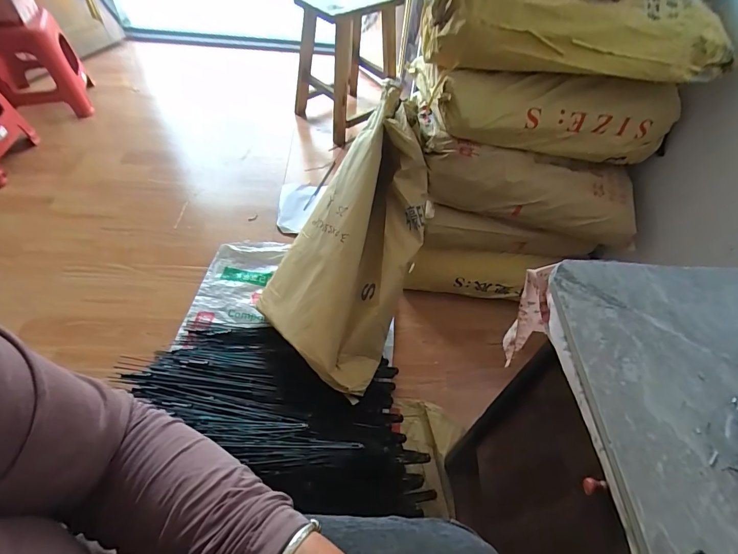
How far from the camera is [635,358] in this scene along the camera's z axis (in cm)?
35.8

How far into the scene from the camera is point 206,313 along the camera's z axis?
1.271 m

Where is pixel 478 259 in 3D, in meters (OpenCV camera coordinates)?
(0.340, -0.053, 1.256)

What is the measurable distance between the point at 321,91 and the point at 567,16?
1.306 metres

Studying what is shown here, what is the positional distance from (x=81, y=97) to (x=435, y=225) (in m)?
2.008

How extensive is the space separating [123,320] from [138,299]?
0.086 m

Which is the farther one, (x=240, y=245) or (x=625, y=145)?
(x=240, y=245)

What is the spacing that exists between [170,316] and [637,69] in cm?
140.0

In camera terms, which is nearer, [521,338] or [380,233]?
[521,338]

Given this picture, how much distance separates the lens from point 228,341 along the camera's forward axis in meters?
1.171

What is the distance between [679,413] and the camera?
0.328 meters

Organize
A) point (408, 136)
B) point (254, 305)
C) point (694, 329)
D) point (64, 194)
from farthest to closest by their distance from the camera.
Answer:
point (64, 194)
point (254, 305)
point (408, 136)
point (694, 329)

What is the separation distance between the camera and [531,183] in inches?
41.62

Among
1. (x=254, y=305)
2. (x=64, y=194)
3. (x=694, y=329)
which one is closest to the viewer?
(x=694, y=329)

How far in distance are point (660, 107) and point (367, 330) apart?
3.009 feet

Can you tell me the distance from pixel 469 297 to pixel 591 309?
3.169 ft

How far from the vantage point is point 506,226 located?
1.167 m

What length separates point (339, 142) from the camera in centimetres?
202.2

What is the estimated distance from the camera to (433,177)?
1.054 meters

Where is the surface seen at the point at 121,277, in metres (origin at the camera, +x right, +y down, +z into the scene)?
(-0.835, 0.001, 1.364)

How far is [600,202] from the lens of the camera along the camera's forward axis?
3.710 feet

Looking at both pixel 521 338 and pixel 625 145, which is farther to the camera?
pixel 625 145

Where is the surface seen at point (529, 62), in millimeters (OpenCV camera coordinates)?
(362, -484, 911)
